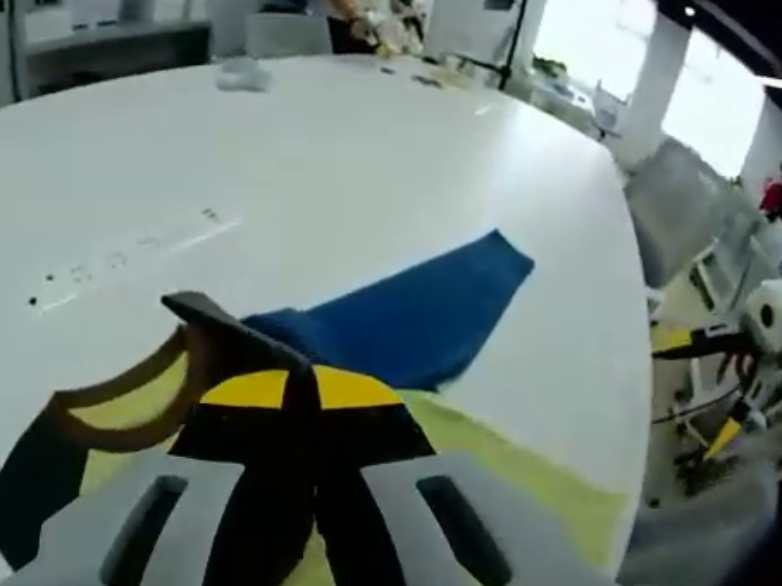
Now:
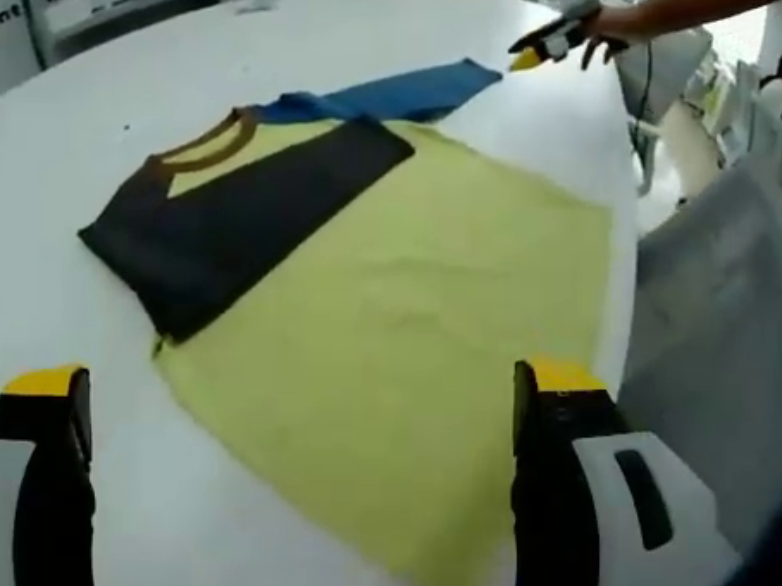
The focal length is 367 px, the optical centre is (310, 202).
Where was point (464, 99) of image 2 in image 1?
[491, 325]
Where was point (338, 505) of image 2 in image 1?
out of view
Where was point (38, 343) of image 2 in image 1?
out of view
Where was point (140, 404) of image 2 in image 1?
out of view
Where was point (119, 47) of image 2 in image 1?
[70, 107]
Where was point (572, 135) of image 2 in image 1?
[602, 372]
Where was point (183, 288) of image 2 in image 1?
out of view
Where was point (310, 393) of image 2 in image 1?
out of view
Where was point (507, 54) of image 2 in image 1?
[536, 215]
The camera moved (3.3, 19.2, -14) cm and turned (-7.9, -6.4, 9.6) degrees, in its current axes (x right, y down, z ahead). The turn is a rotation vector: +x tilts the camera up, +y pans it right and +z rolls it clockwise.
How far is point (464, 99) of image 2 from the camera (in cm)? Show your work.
In image 1: (491, 325)
Lens distortion: too large to triangulate
Estimated depth ≈ 47.1 cm
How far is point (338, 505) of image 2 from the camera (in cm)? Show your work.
In image 1: out of view, so can't triangulate
Estimated depth ≈ 14.2 cm
